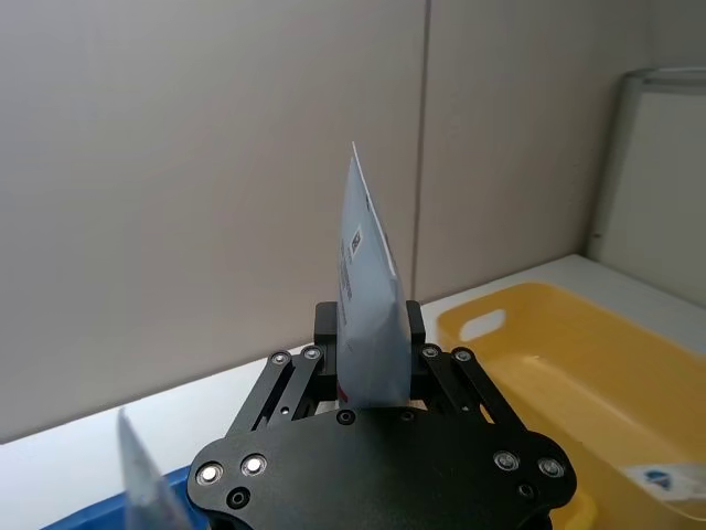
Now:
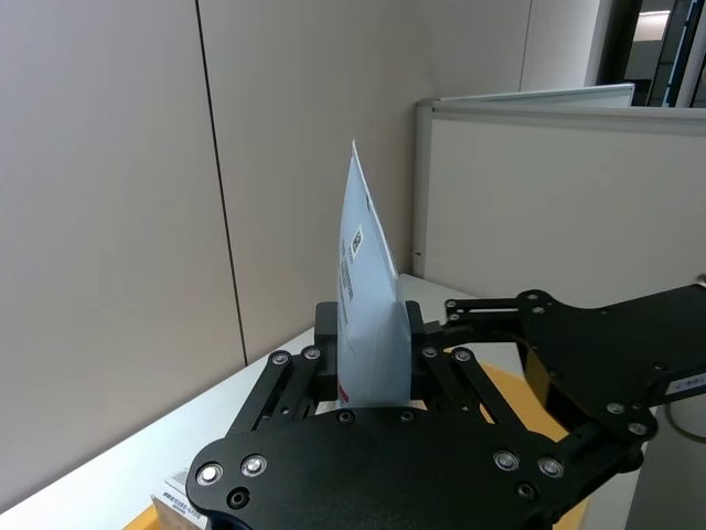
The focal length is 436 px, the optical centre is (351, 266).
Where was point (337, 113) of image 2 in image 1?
[537, 81]
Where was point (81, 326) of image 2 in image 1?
[299, 244]
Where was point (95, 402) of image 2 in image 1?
[298, 308]
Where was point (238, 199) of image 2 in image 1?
[433, 156]
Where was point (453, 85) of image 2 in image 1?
[676, 54]
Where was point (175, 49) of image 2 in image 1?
[406, 17]
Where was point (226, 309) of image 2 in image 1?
[405, 255]
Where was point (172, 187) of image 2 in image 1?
[383, 139]
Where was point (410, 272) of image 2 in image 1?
[585, 254]
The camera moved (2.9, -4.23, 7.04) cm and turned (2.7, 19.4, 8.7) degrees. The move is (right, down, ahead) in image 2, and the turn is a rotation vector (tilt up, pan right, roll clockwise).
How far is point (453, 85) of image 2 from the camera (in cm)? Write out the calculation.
Match in image 1: (676, 54)
Lens distortion: small
Without the rotation = (676, 54) rotated by (-2.7, -19.4, -8.7) degrees = (457, 80)
Shift in y = 80 − 85 = -5 px, too small to triangulate
Depth ≈ 96.5 cm
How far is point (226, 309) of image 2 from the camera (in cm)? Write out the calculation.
Match in image 1: (405, 255)
Lens distortion: small
Without the rotation = (405, 255) rotated by (-2.7, -19.4, -8.7) degrees = (255, 279)
Shift in y = 279 − 309 = -30 px
Pixels from centre = 279 − 266 = 13 px
Depth = (focal length × move down − pixels from centre × move ahead) / shift = (436 × (-4.23) − 13 × 7.04) / (-30) = (-1844.28 − 91.52) / (-30) = -1935.8 / (-30) = 64.5 cm
